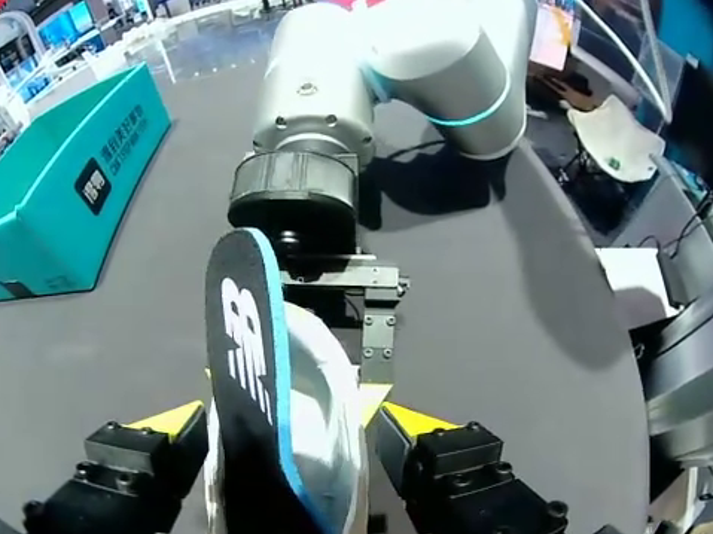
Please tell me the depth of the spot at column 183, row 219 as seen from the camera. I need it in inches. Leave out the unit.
12.9
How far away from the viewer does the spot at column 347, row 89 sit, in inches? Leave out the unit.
8.3
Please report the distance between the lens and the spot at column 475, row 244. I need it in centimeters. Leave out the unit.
31.2
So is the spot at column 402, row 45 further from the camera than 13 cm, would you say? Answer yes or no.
Yes
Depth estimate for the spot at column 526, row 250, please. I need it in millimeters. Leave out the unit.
311
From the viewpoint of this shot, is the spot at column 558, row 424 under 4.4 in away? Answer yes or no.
No
